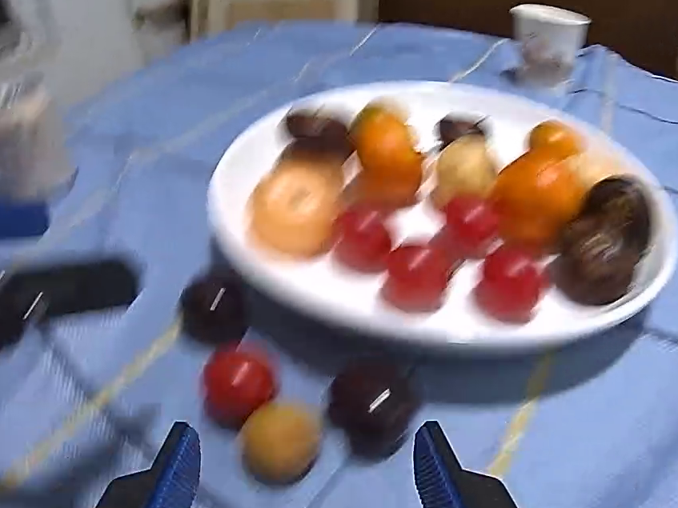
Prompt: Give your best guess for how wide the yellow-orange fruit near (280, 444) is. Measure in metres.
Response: I'd estimate 0.03 m.

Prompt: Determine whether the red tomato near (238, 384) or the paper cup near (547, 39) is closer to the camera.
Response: The red tomato sits closer.

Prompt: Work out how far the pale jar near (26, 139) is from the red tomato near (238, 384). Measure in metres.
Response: That's roughly 0.27 m.

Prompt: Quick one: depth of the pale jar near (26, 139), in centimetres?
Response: Maybe 31 cm.

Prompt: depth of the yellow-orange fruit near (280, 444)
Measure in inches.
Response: 6 in from the camera.

